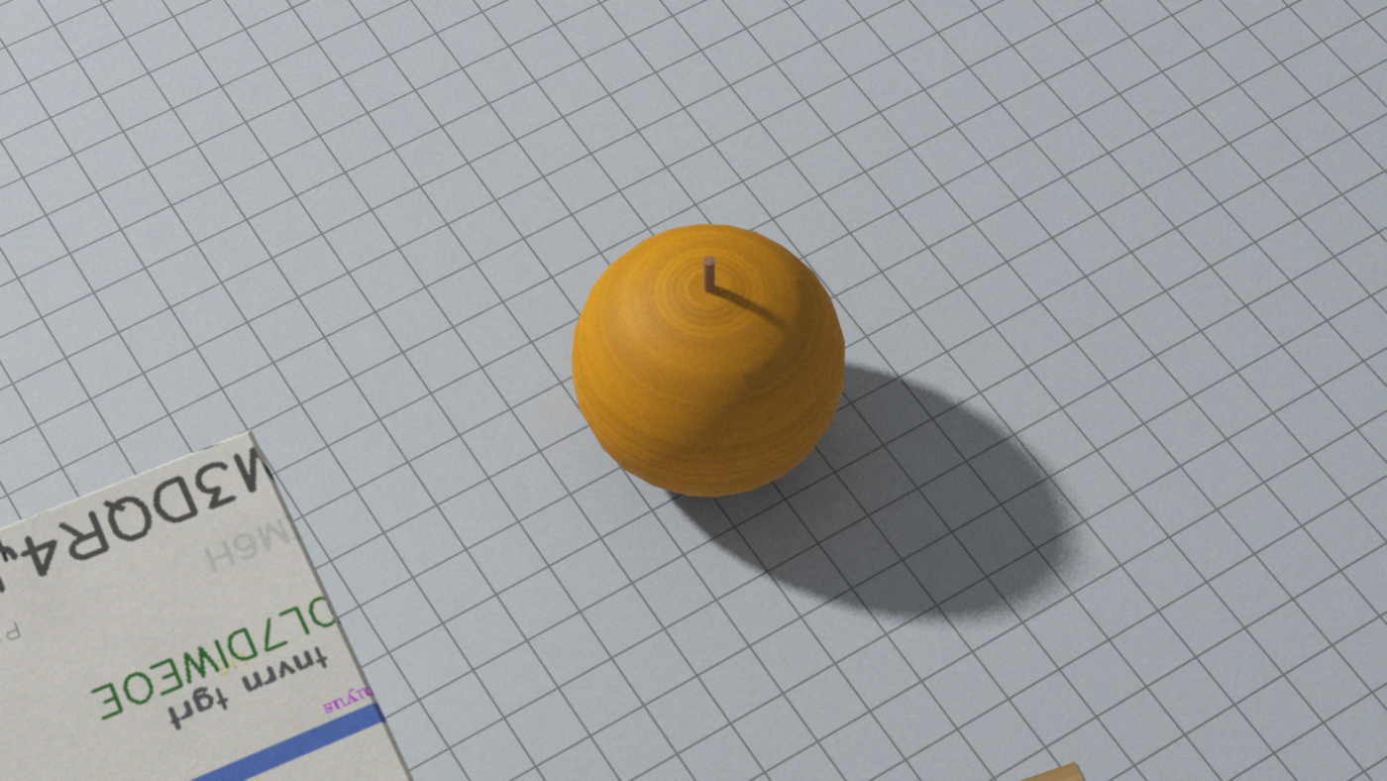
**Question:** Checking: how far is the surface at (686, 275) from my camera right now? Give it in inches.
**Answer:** 22.9

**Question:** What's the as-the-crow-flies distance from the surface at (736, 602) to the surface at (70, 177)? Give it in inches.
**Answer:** 8.0

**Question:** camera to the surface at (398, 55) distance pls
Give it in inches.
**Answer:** 27.2

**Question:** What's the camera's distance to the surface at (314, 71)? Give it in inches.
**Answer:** 27.1

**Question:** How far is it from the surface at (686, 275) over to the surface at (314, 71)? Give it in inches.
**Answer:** 6.0

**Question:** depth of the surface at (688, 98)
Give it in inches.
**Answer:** 26.9

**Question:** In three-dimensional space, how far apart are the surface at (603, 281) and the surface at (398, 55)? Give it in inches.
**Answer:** 5.0

